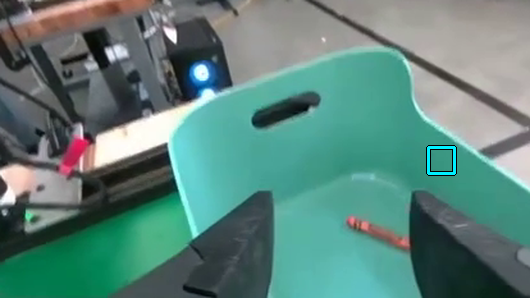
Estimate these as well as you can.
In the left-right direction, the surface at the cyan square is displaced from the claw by 9 cm to the right.
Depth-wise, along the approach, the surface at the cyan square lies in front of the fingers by 19 cm.
